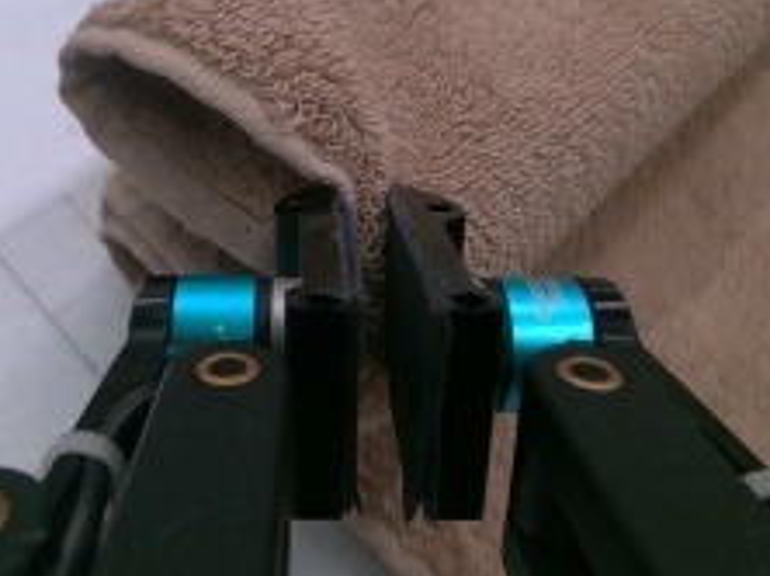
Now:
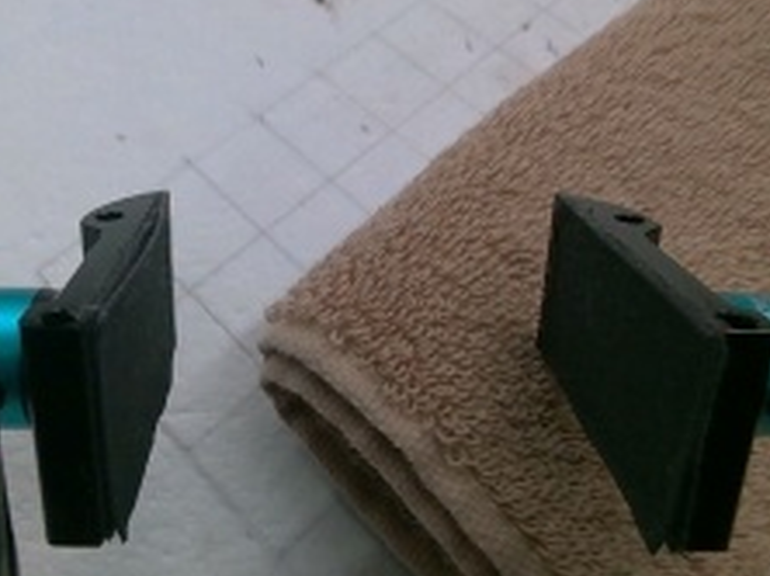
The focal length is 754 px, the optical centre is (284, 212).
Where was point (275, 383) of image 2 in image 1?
hidden
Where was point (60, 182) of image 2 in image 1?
[14, 168]
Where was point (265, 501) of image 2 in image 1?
hidden
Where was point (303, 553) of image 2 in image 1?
hidden
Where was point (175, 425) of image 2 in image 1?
hidden
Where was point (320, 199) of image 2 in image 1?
hidden
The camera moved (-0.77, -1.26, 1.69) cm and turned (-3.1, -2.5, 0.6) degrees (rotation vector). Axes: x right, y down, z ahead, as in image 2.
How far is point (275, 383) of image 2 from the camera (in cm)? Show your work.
Match in image 1: hidden, so can't triangulate
Depth: about 10.8 cm
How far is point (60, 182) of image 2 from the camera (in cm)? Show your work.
Match in image 1: (14, 168)
Lens distortion: small
With the camera's turn undone = (14, 168) rotated by (3.1, 2.5, -0.6) degrees = (49, 130)
Shift in y = 130 - 182 = -52 px
Pixels from centre = 130 - 212 = -82 px
Depth = (focal length * move down - pixels from centre * move ahead) / shift = (754 * (-1.26) - (-82) * 1.69) / (-52) = (-950.04 - (-138.58)) / (-52) = -811.46 / (-52) = 15.6 cm
